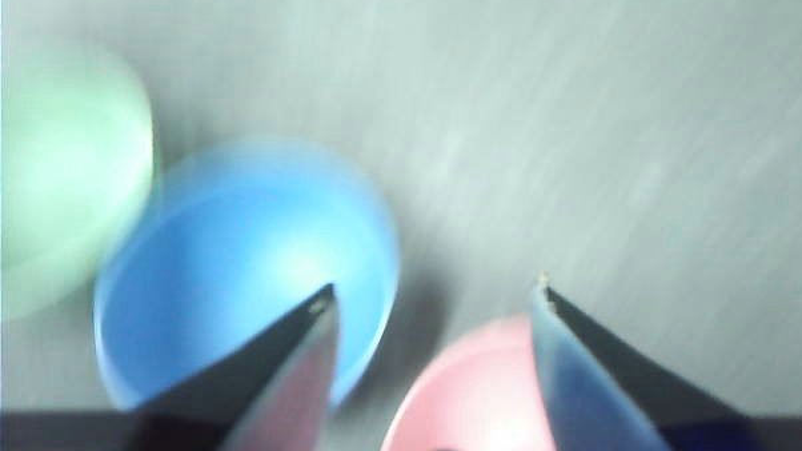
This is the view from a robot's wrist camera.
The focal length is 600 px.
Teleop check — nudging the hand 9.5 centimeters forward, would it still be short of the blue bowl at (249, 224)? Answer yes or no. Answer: Yes.
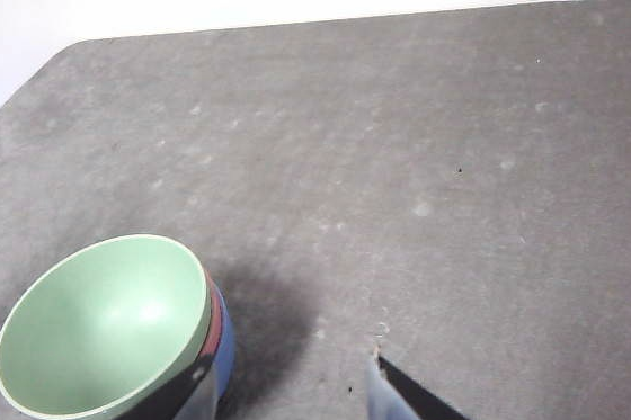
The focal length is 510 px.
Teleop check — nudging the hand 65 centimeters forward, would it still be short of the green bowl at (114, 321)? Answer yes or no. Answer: No.
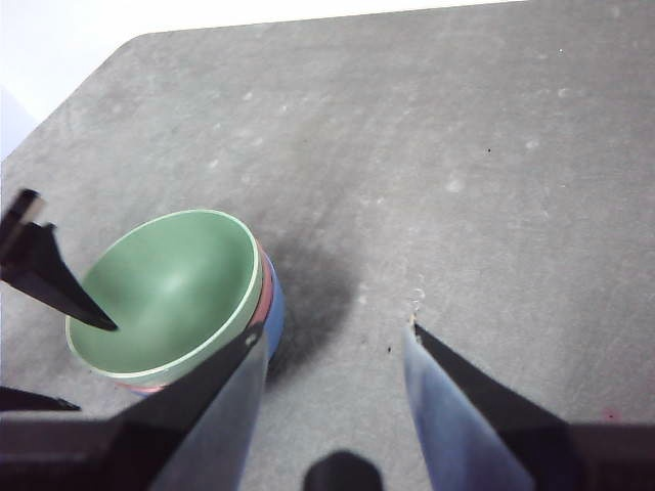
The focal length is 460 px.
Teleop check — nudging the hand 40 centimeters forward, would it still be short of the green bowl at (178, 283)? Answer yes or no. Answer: No.
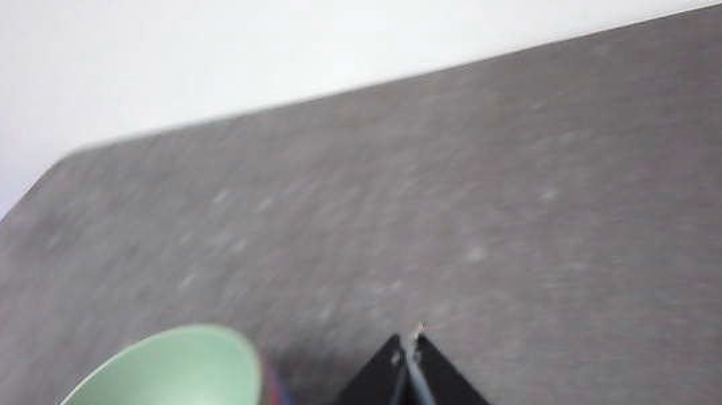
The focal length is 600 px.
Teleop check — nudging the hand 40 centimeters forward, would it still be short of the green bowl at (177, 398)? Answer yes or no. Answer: No.
